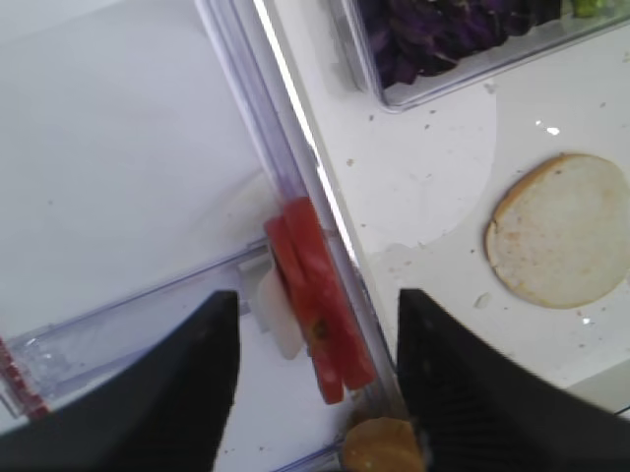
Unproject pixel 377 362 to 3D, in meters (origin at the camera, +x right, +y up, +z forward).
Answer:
(0.036, -0.088, 0.285)

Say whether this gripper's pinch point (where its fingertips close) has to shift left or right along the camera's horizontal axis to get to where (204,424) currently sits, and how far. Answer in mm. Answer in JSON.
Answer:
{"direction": "left", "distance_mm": 22}

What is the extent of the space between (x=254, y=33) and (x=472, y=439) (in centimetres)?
19.9

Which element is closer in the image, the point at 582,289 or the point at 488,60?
the point at 488,60

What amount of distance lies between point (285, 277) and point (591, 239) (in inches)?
7.62

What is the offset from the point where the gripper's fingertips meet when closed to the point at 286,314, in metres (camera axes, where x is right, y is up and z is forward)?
(-0.014, -0.017, 0.092)

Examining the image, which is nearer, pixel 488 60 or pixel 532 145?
pixel 488 60

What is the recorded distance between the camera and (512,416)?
6.4cm

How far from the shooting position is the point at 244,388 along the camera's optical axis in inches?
10.82

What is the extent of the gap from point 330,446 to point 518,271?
6.08 inches

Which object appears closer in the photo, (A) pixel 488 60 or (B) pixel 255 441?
(A) pixel 488 60

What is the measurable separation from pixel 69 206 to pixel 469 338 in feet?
0.667

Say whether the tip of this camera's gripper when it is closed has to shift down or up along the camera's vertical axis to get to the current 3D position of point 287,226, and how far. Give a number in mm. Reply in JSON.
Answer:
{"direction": "up", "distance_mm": 22}

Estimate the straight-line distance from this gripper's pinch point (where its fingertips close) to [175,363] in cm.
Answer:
4.6

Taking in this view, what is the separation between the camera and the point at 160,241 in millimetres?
243

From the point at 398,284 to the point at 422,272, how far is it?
0.015 m

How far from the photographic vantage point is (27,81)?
21.3cm

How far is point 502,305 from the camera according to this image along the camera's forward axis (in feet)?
0.944

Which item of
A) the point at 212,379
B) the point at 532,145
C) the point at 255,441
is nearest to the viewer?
the point at 212,379

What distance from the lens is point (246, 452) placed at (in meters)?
0.287

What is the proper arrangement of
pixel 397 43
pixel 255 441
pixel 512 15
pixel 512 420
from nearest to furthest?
1. pixel 512 420
2. pixel 397 43
3. pixel 512 15
4. pixel 255 441

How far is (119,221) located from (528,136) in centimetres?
21.6

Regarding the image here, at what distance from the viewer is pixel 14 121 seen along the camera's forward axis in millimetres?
216

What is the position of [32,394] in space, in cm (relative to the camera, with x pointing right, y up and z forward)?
(-14.7, -9.5, 25.3)

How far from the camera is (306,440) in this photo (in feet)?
0.957

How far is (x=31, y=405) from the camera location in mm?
254

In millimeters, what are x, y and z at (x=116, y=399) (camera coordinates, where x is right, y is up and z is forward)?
(-29, -27, 71)
